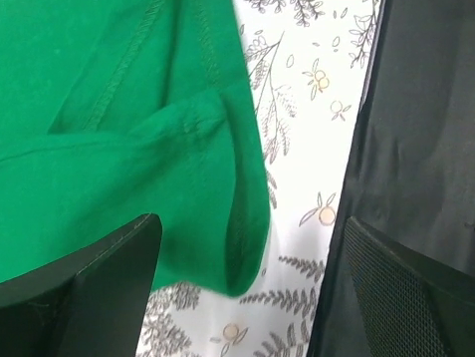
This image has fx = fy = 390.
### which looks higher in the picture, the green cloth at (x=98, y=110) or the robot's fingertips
the green cloth at (x=98, y=110)

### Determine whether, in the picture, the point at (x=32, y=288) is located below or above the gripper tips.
below

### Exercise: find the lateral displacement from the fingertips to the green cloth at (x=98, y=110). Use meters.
left: 0.072

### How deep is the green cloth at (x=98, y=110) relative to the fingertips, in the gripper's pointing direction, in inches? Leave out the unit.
2.4

